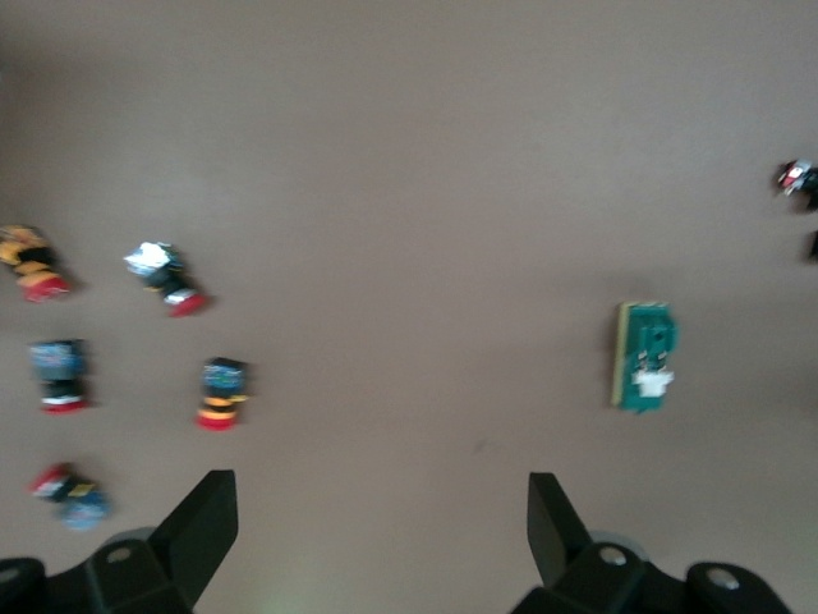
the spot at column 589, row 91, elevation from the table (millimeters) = 0
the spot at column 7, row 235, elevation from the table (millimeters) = 26
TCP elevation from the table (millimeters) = 396
